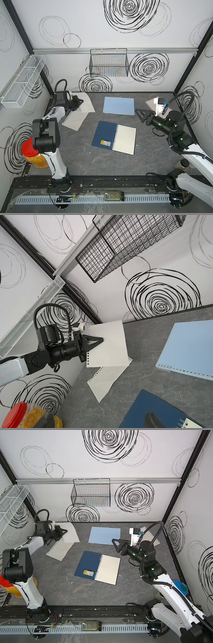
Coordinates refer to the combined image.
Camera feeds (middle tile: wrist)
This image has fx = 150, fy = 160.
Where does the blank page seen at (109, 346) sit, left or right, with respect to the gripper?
right

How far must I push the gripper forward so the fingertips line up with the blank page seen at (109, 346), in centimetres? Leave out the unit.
38.5

